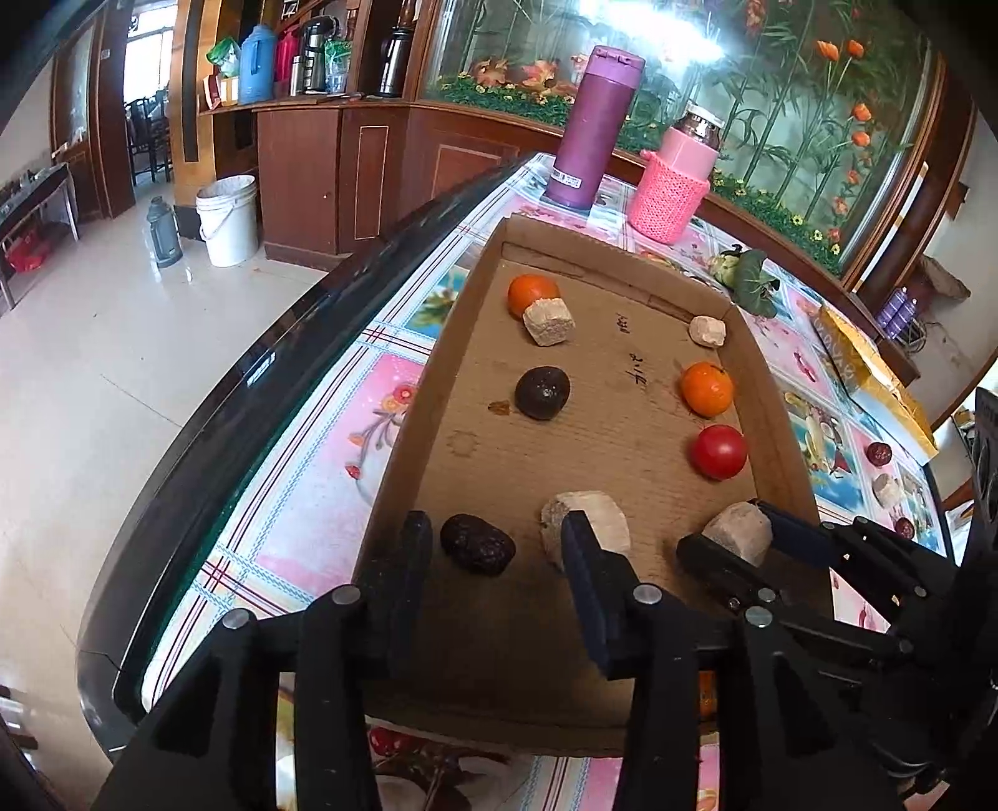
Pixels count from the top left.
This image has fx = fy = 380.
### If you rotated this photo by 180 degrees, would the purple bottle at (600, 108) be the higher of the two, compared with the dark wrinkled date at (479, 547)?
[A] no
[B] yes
A

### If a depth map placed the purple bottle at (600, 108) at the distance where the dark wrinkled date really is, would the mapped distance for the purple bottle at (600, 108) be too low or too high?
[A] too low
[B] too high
A

